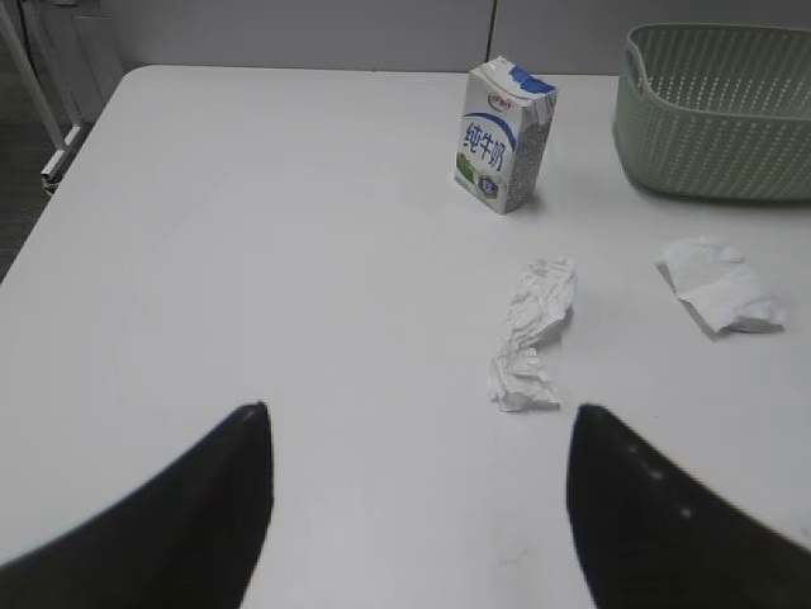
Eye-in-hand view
[request] Sweeping your eyes left to right across the picture, which one do you see second, the elongated wad at x=532, y=333 or the flatter wad at x=719, y=286?
[reply] the flatter wad
[request] If only the right half of the picture were blacked out, would the flatter wad at x=719, y=286 be mostly blacked out too?
[reply] yes
